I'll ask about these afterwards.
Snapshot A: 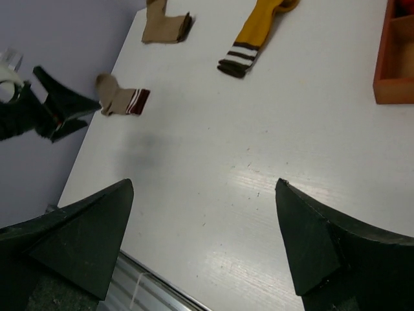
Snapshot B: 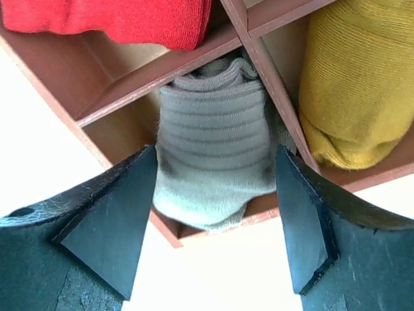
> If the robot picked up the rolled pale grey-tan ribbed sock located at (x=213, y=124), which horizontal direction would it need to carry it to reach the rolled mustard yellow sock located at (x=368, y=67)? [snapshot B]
Right
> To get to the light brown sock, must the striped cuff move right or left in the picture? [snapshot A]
Left
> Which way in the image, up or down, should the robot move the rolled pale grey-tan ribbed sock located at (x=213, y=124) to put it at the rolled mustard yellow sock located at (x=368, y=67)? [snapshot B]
Up
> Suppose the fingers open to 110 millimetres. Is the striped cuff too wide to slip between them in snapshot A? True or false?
False
